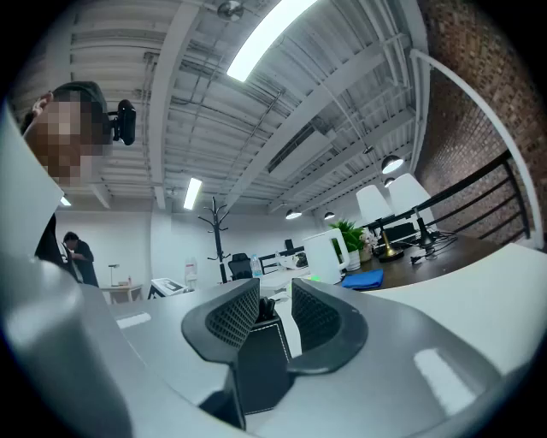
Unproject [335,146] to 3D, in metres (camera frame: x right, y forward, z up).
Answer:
(1.596, 2.985, 1.841)

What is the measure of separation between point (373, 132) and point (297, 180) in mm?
2638

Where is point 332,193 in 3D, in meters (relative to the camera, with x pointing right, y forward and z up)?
(2.272, 4.851, 0.902)

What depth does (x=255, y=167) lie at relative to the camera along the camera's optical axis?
2780 mm

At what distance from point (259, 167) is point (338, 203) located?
3.96m

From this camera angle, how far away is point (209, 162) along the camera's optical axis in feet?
8.46

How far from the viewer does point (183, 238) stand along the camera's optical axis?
3121mm

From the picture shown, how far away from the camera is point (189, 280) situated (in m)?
2.65

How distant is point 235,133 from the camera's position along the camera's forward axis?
6.859 ft

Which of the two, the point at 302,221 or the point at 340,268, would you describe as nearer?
the point at 340,268

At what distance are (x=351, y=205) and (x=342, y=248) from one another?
5286 mm

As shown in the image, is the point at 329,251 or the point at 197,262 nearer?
the point at 329,251

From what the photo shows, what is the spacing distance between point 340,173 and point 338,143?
4.819 ft

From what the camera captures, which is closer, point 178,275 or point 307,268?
point 307,268

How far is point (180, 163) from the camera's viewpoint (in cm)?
230.8

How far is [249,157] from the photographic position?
278.2 cm

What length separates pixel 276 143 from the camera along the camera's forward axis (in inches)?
89.76
